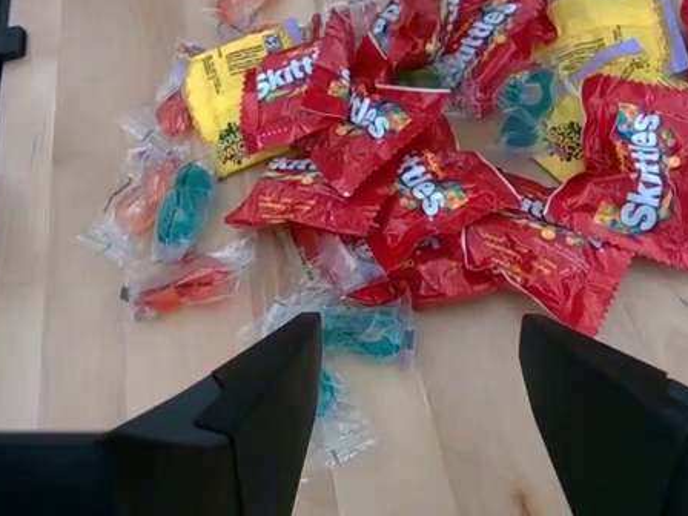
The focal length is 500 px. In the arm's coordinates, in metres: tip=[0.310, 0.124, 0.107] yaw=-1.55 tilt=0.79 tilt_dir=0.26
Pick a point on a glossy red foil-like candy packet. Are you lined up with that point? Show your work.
Glossy red foil-like candy packet: at (636, 201)
Going straight down, the gripper lands at: (464, 391)
Gap right in the picture ≈ 0.079 m
Gap up in the picture ≈ 0.074 m
Picture right, in the arm's axes = (cos(yaw), sin(yaw)) = (cos(-1.55), sin(-1.55)) = (0.021, -1.000)
Picture up, in the arm's axes = (-sin(yaw), cos(yaw)) = (1.000, 0.021)
Move = gap right × picture right + gap up × picture up = 0.079 × (0.021, -1.000) + 0.074 × (1.000, 0.021) = (0.076, -0.077) m
Target = tip + move = (0.310, 0.124) + (0.076, -0.077) = (0.386, 0.047) m
Length of the move = √(0.076² + (-0.077)²) = 0.108 m
Lined up (within 0.02 m)? 0.108 ≥ 0.02, so no
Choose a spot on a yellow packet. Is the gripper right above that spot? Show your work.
Yellow packet: at (215, 69)
Going straight down, the gripper lands at: (464, 391)
Gap right in the picture ≈ -0.127 m
Gap up in the picture ≈ 0.178 m
Picture right, in the arm's axes = (cos(yaw), sin(yaw)) = (cos(-1.55), sin(-1.55)) = (0.021, -1.000)
Picture up, in the arm's axes = (-sin(yaw), cos(yaw)) = (1.000, 0.021)
Move = gap right × picture right + gap up × picture up = -0.127 × (0.021, -1.000) + 0.178 × (1.000, 0.021) = (0.175, 0.131) m
Target = tip + move = (0.310, 0.124) + (0.175, 0.131) = (0.485, 0.255) m
Length of the move = √(0.175² + 0.131²) = 0.219 m
Lined up (within 0.02 m)? 0.219 ≥ 0.02, so no
